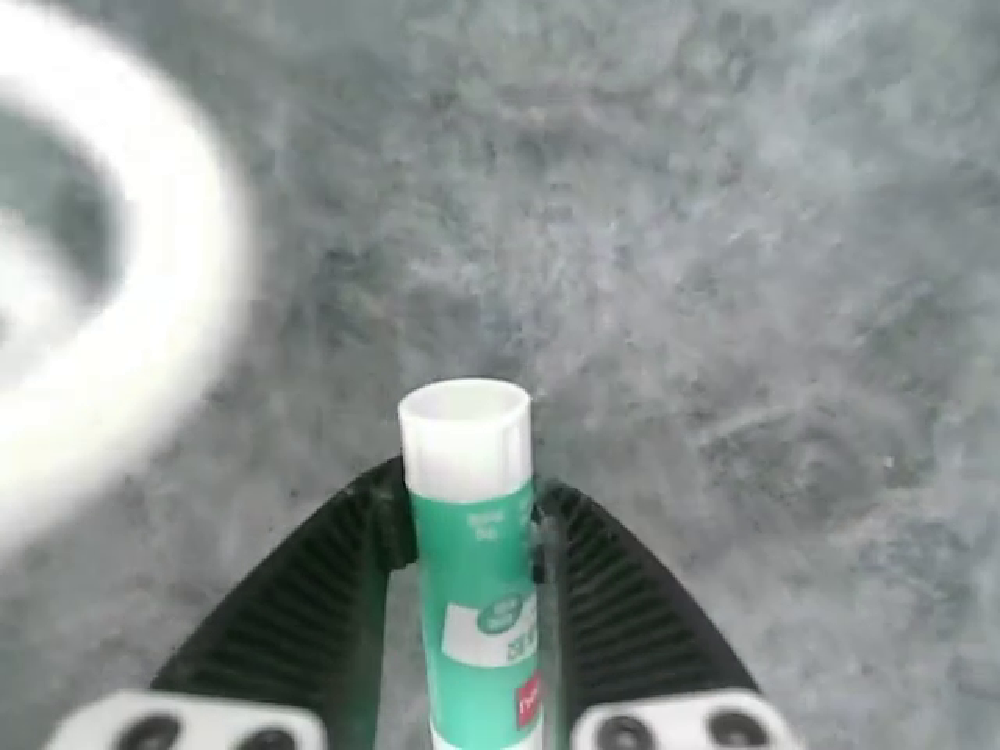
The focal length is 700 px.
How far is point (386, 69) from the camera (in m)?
0.114
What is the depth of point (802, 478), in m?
0.135
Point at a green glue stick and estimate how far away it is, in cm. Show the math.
Position in the image: (471, 547)
Edges: (419, 568), (535, 562)
Span in pixels = sqrt((535 - 419)**2 + (568 - 562)**2) = 116 px
True span ~ 2.0 cm
Distance = focal length * true span / span in pixels = 700 * 2.0 / 116 = 12.1 cm
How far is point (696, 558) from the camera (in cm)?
14.0
